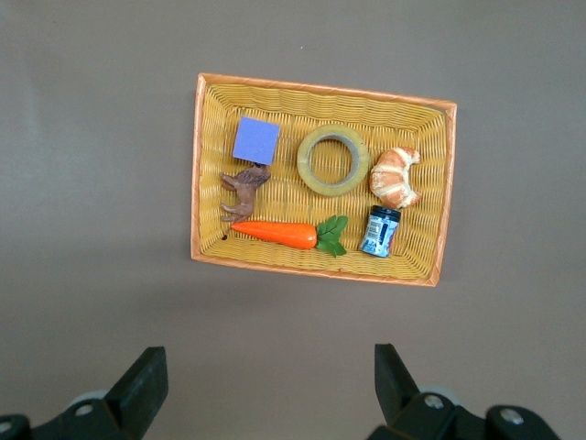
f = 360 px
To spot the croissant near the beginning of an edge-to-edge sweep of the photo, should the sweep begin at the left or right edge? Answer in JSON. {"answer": "right"}
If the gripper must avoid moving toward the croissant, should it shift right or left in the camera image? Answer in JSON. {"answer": "left"}
